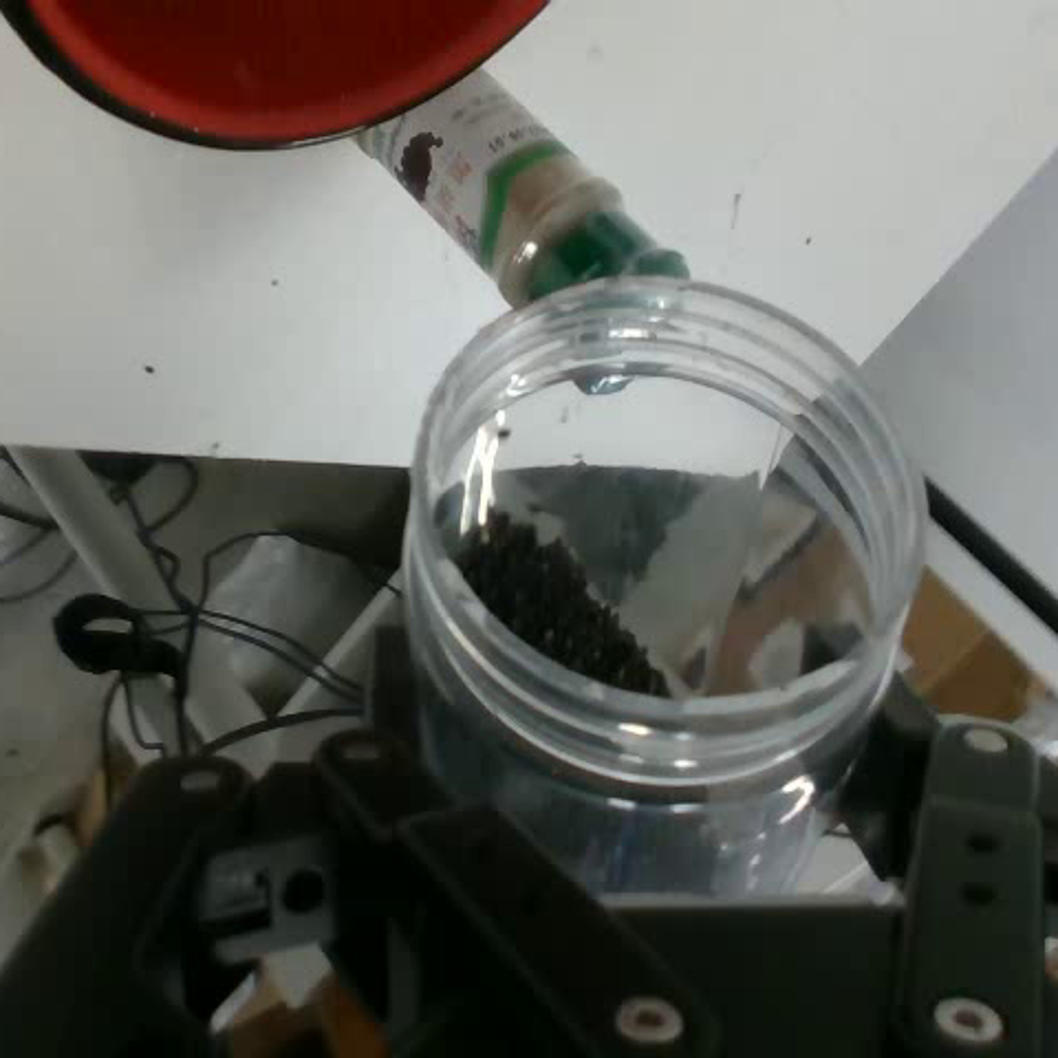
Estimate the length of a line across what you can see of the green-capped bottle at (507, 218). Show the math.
True span ≈ 3.4 cm
Edges: (470, 255), (573, 155)
Span in pixels = √((573 - 470)² + (255 - 155)²) = 144 px
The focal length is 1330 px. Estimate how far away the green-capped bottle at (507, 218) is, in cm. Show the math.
Depth = focal length × true span / span in pixels = 1330 × 3.4 / 144 = 31.4 cm
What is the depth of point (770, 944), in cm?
11.2
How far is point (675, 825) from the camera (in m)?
0.158
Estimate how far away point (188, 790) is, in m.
0.136
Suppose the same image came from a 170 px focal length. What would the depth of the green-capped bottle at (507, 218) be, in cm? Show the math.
Depth = focal length × true span / span in pixels = 170 × 3.4 / 144 = 4.0 cm
